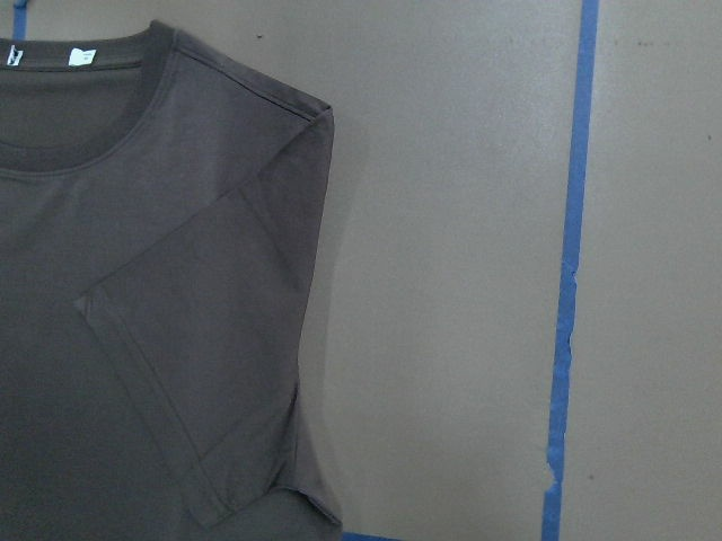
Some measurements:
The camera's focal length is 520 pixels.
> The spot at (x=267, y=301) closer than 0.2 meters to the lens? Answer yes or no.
No.
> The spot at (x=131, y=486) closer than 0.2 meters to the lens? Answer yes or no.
No.
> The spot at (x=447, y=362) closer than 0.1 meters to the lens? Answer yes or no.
No.
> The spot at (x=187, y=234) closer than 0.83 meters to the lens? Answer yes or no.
Yes.
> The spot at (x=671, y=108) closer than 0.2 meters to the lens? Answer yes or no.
No.
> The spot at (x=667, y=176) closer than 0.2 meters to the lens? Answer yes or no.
No.
